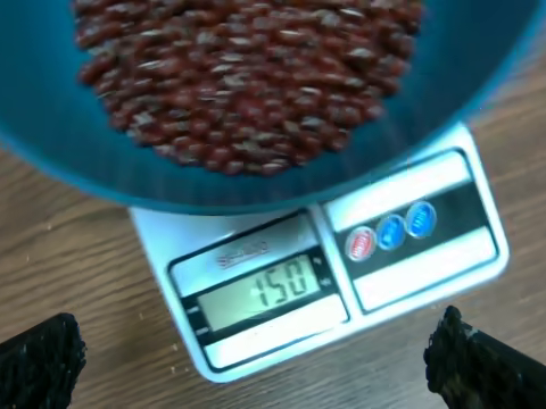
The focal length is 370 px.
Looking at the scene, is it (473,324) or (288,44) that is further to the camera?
(473,324)

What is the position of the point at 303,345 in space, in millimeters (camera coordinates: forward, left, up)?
(168, -14, -65)

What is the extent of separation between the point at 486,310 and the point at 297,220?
106 mm

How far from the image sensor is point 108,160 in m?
0.108

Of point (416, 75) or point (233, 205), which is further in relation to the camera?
point (416, 75)

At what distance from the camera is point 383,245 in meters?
0.166

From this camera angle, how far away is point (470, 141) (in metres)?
0.166

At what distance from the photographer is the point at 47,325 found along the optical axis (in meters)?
0.082

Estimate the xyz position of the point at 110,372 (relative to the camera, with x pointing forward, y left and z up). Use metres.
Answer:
(0.181, 0.081, -0.084)

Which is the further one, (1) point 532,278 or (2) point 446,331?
(1) point 532,278

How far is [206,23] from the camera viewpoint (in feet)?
0.432

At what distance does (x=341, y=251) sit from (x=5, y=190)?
172 mm

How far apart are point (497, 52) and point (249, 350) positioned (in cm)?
14.4

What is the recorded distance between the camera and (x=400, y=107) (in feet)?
0.400

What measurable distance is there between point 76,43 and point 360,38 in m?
0.107

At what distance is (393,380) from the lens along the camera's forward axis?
0.595 ft

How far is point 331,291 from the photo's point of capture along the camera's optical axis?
0.166 meters

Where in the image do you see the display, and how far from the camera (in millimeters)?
(267, 288), 165 millimeters
